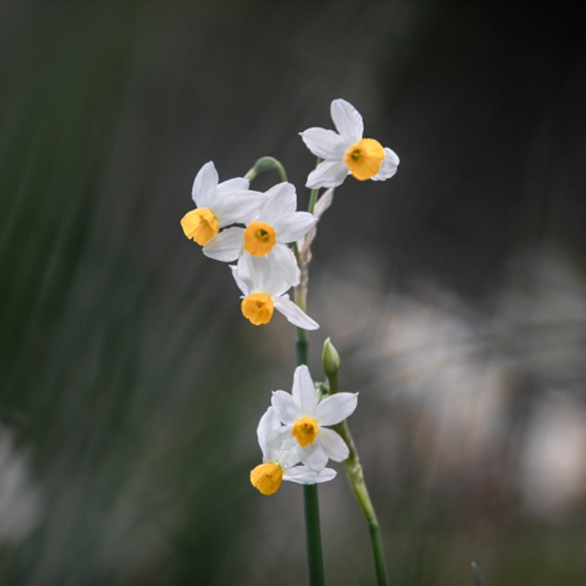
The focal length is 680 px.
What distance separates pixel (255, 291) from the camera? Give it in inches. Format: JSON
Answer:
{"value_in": 8.1}
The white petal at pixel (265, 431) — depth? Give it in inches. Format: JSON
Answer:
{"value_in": 8.1}
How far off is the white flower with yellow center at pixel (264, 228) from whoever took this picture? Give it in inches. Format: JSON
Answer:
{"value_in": 7.7}
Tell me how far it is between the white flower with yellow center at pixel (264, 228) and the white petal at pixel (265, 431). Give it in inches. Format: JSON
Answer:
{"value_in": 2.4}
